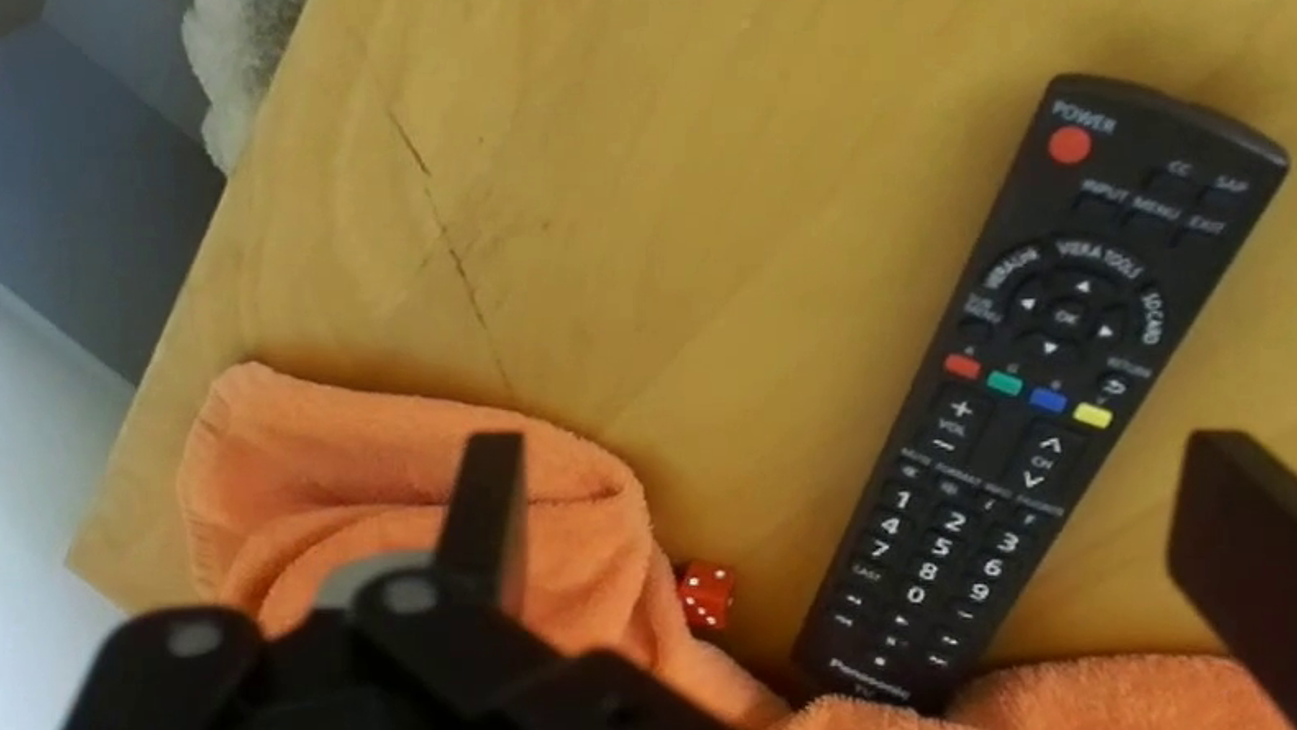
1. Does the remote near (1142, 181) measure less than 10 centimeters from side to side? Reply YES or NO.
YES
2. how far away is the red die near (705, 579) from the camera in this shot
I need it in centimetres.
39.7 centimeters
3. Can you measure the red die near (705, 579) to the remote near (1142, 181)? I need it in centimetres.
20.0 centimeters
